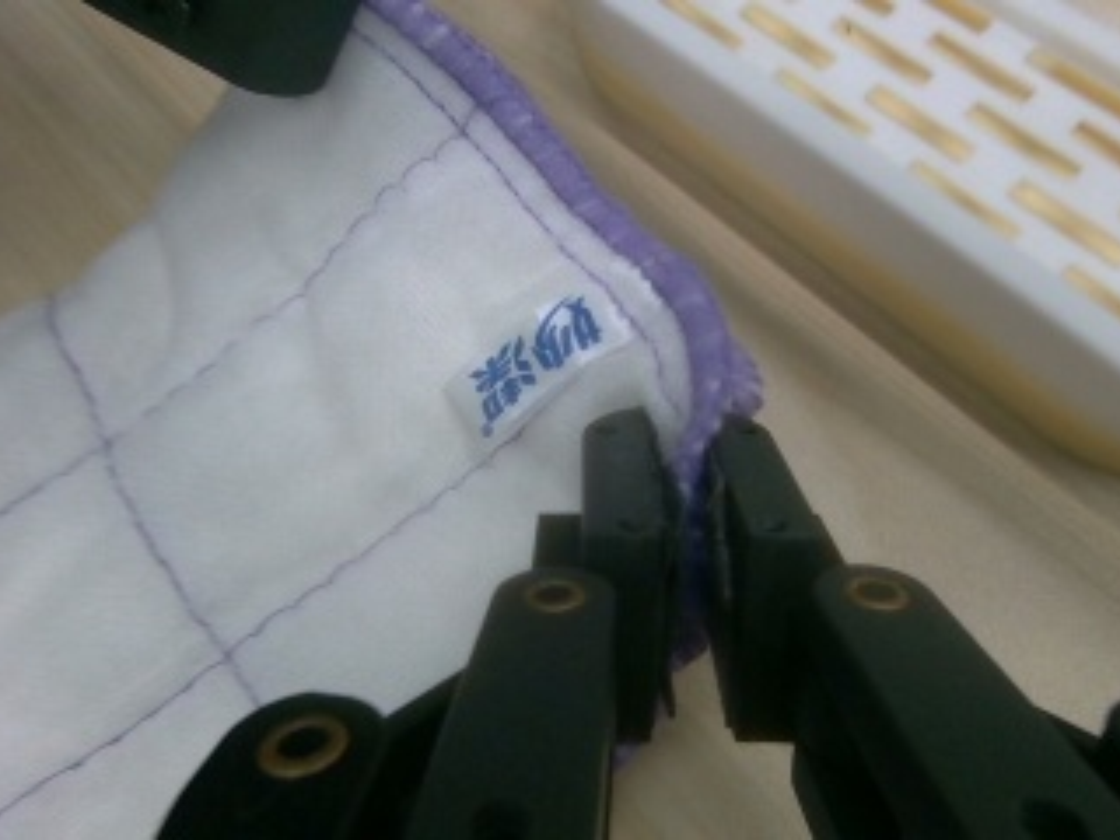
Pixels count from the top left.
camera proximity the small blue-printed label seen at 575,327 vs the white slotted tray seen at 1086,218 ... The small blue-printed label.
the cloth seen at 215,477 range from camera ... 12.2 cm.
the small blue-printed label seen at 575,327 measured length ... 2.5 cm.
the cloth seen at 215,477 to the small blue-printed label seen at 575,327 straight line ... 6.6 cm.
